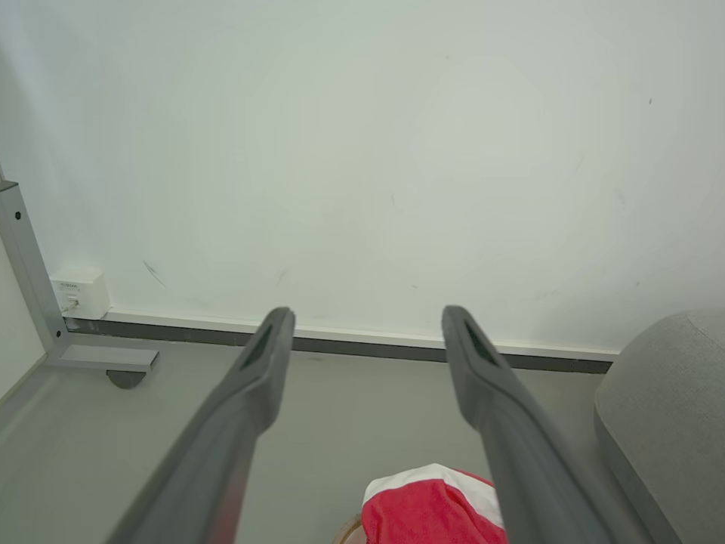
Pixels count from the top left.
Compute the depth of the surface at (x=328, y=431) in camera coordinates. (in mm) 671 millimeters
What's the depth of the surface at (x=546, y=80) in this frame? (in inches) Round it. 24 inches
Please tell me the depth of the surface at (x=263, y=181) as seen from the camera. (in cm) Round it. 68 centimeters
